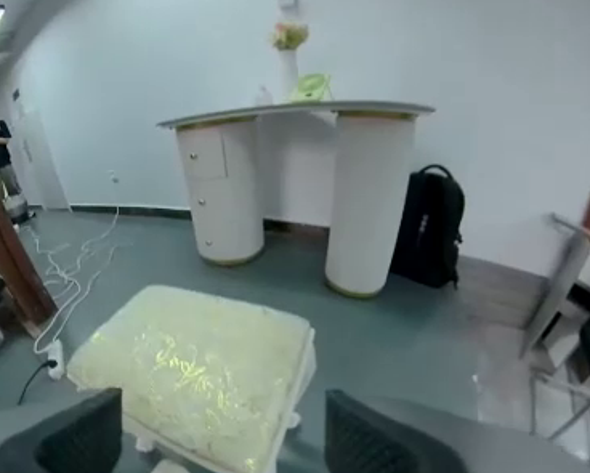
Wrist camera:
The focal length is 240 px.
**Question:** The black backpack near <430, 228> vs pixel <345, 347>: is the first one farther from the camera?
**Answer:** Yep.

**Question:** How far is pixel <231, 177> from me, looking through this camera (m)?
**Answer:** Depth: 1.052 metres.

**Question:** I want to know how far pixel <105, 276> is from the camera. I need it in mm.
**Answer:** Somewhere near 1118 millimetres.

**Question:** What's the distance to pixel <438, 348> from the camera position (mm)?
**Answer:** Maybe 845 millimetres.

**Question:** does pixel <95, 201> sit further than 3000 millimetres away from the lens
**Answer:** Nope.

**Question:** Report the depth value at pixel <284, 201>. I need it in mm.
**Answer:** Looks like 1491 millimetres.

